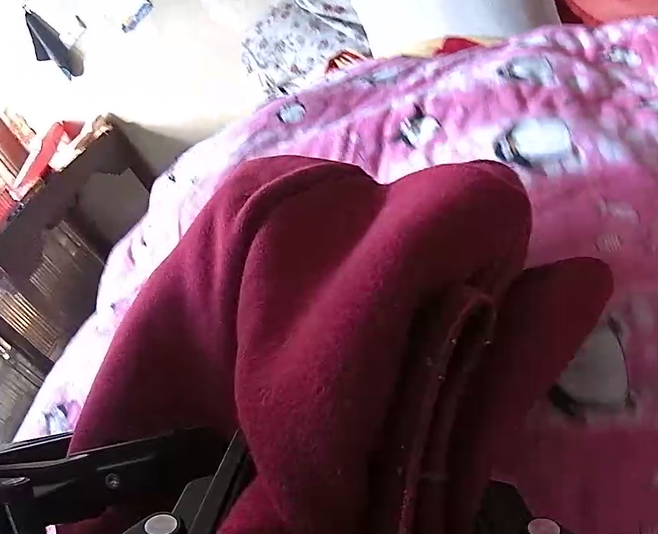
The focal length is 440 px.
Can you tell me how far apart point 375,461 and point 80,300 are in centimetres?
278.7

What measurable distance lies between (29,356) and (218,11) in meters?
1.961

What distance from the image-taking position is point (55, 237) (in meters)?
2.306

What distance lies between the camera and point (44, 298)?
146.3 cm

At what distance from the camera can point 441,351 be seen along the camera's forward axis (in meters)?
0.085

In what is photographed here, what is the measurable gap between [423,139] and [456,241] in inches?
9.70

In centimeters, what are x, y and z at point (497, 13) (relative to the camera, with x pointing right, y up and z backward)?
(28.5, 45.9, -64.7)

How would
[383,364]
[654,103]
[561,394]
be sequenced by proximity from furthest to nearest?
1. [654,103]
2. [561,394]
3. [383,364]

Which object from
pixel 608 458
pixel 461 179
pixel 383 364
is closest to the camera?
pixel 383 364

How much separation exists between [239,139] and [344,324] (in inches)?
18.76

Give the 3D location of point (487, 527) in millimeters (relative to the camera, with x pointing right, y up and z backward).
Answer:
(31, -50, -71)

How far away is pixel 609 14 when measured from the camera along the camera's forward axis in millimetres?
564

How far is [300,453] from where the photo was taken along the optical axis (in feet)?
0.250

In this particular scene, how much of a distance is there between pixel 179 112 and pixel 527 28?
4.675ft

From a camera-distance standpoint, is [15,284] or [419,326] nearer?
[419,326]

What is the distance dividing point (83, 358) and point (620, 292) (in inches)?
19.68

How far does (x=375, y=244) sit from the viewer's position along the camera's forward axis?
0.099 metres

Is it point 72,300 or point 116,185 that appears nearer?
point 116,185

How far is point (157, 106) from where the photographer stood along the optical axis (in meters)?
1.691

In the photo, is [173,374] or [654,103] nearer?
[173,374]

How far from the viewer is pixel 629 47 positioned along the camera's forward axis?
1.072 ft

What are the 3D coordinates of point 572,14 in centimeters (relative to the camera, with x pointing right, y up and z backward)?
(43.7, 49.0, -63.4)

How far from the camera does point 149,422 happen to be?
5.96 inches
